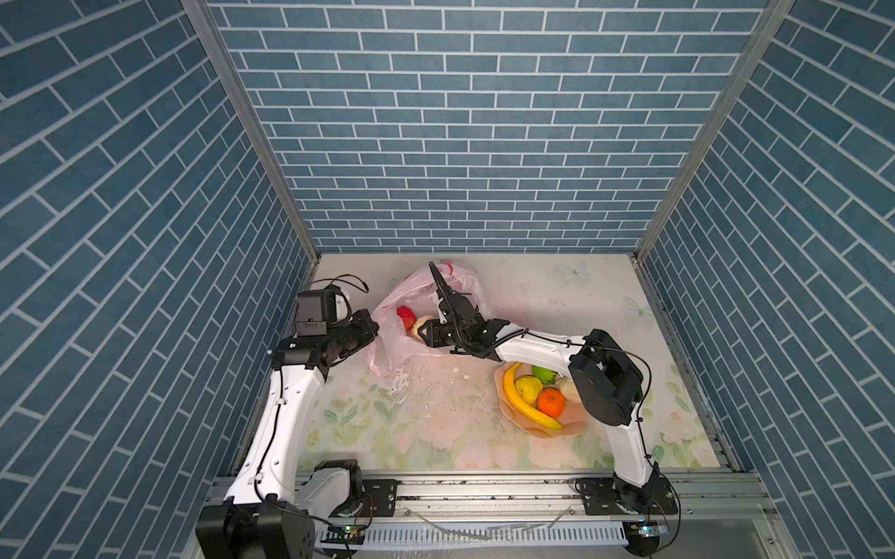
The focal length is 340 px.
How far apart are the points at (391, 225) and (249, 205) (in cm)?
41.7
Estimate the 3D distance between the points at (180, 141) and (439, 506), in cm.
92.2
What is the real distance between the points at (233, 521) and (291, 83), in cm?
89.0
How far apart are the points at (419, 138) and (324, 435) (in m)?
0.810
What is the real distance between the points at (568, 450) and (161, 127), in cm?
108.3
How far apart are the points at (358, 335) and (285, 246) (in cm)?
58.5
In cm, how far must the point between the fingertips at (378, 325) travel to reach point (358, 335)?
11.3
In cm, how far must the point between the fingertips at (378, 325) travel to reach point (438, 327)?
14.2
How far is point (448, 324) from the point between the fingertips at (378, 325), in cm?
17.9
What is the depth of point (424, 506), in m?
0.747
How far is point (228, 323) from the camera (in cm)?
81.0
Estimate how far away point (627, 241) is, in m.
1.229
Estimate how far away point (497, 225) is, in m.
1.176
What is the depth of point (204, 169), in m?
0.747
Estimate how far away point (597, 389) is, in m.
0.523
